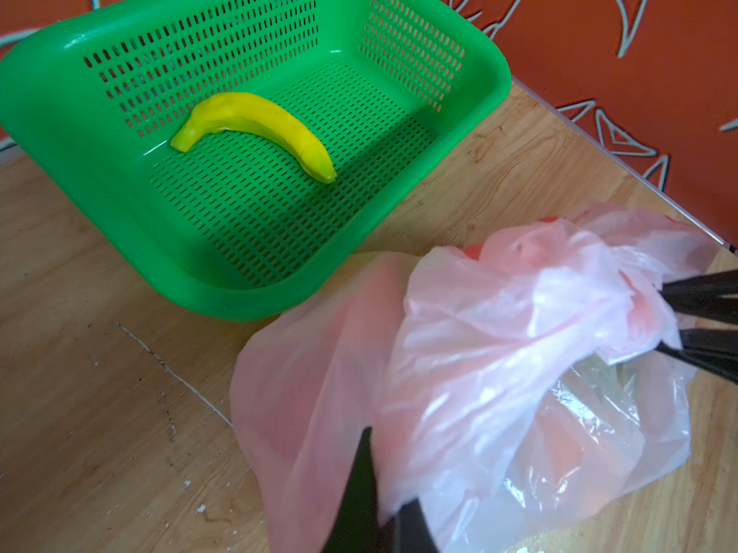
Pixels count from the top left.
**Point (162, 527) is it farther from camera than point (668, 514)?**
no

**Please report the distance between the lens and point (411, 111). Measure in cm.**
39.3

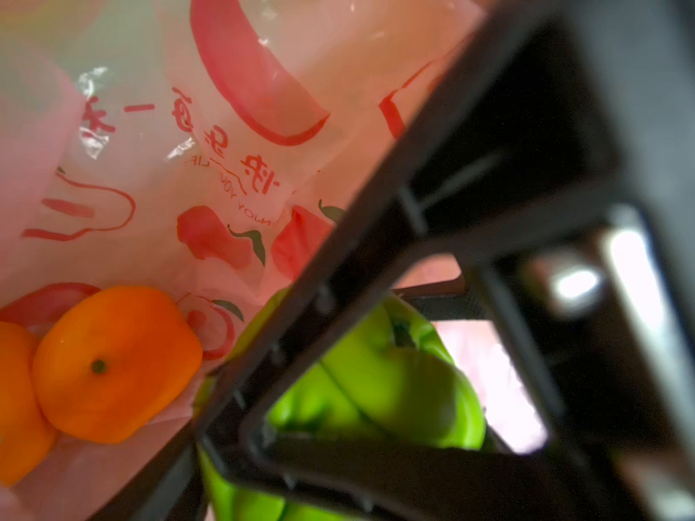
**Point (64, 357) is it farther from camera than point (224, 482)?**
yes

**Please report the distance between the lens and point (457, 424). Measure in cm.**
6.6

